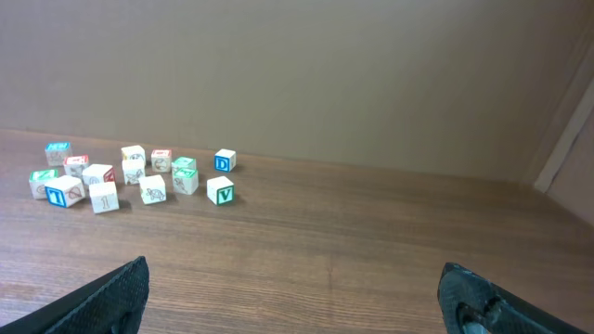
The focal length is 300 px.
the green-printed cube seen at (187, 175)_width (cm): 4
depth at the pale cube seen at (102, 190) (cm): 40
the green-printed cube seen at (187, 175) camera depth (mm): 453
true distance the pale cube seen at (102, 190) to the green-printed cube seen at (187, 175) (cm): 11
